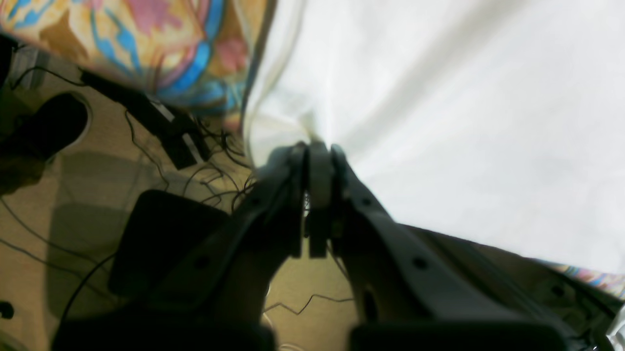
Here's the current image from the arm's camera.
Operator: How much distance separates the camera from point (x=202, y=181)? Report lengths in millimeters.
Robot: 816
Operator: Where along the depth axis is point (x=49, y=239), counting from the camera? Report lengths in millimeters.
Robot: 791
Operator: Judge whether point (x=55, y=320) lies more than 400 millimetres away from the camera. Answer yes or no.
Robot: yes
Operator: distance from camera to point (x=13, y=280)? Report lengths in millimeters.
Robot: 815
